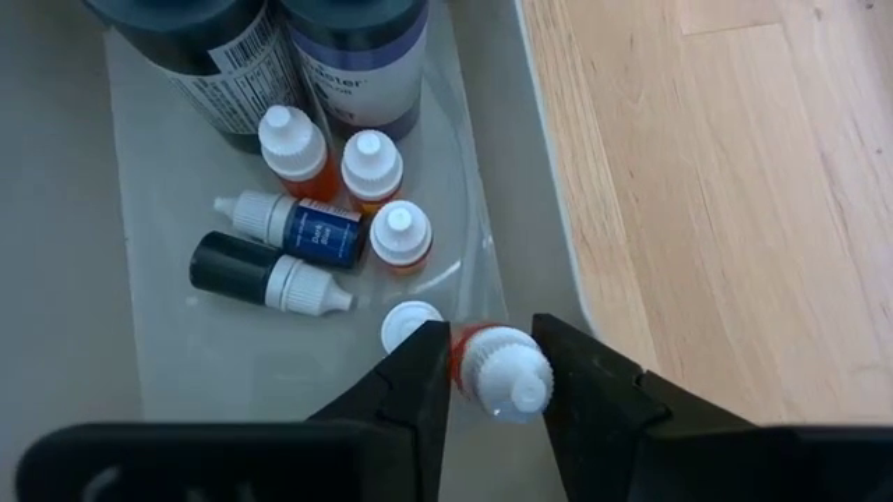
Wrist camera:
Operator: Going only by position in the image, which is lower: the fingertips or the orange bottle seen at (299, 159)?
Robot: the fingertips
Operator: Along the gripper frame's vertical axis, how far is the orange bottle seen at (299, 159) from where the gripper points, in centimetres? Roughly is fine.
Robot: up: 4
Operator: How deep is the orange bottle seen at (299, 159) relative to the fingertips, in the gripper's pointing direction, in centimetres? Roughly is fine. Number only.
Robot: 3
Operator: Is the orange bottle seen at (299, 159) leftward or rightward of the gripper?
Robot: left
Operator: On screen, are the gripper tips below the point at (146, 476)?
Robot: no
